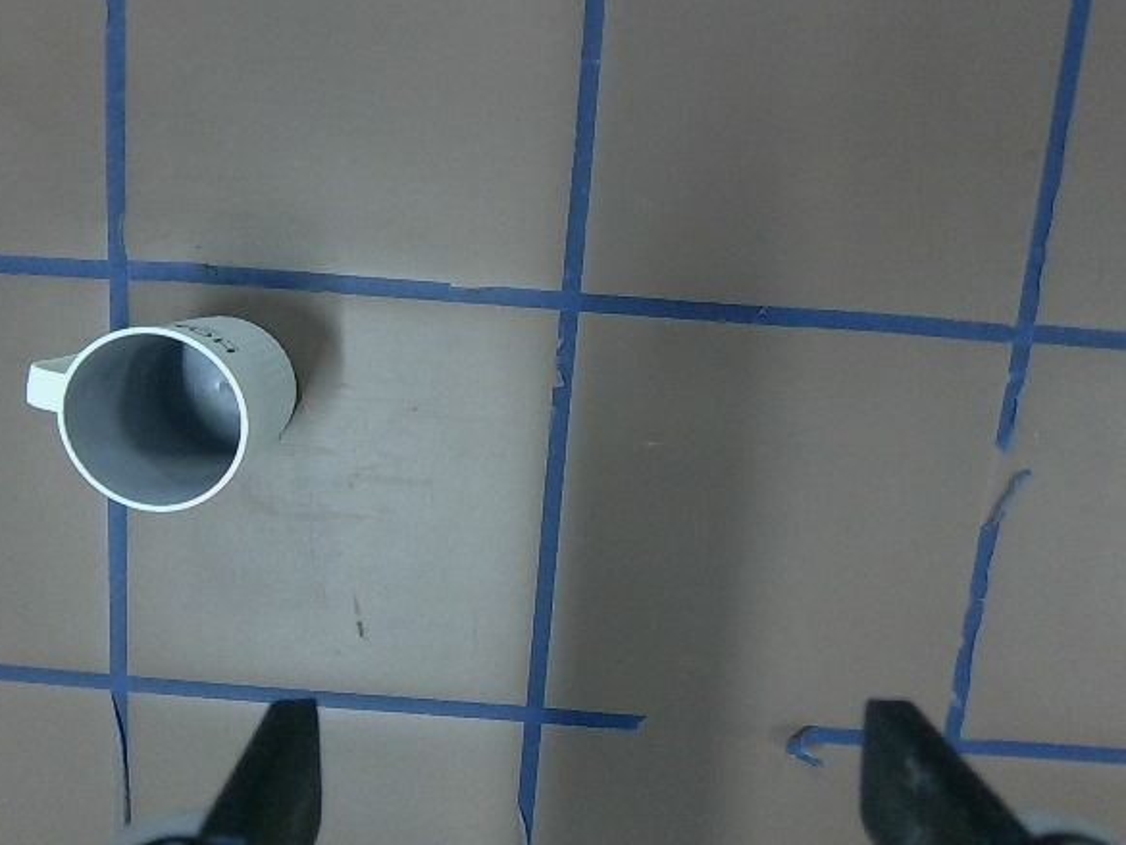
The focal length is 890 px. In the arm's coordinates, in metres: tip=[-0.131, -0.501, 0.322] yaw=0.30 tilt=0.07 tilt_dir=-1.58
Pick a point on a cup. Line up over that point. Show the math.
Cup: pixel (160, 407)
Spot straight below the gripper: (551, 405)
Offset right in the image ≈ -0.206 m
Offset up in the image ≈ 0.004 m
Image right, in the arm's axes = (cos(yaw), sin(yaw)) = (cos(0.30), sin(0.30)) = (0.955, 0.296)
Image up, in the arm's axes = (-sin(yaw), cos(yaw)) = (-0.296, 0.955)
Move = offset right * image right + offset up * image up = -0.206 * (0.955, 0.296) + 0.004 * (-0.296, 0.955) = (-0.198, -0.057) m
New position = tip + move = (-0.131, -0.501) + (-0.198, -0.057) = (-0.329, -0.558) m
Length of the move = sqrt((-0.198)^2 + (-0.057)^2) = 0.206 m
Lined up to begin with (within 0.02 m)? 0.206 >= 0.02, so no
